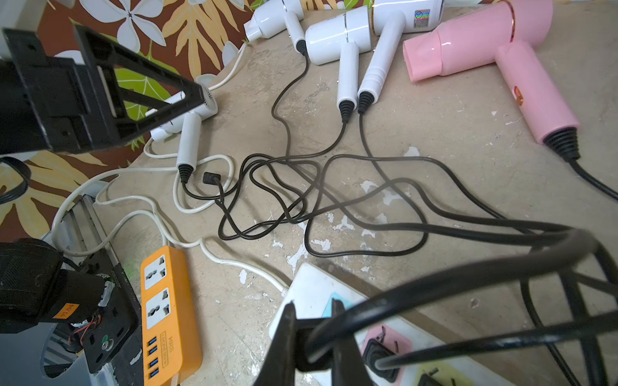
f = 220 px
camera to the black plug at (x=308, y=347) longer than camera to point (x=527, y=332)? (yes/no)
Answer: No.
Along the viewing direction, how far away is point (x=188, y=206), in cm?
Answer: 38.7 centimetres.
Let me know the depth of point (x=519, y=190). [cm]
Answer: 23.1 centimetres.
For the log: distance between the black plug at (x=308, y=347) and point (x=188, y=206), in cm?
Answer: 37.8 centimetres.
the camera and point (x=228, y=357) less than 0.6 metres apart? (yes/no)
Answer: Yes.
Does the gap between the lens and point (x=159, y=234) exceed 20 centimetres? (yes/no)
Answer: Yes.
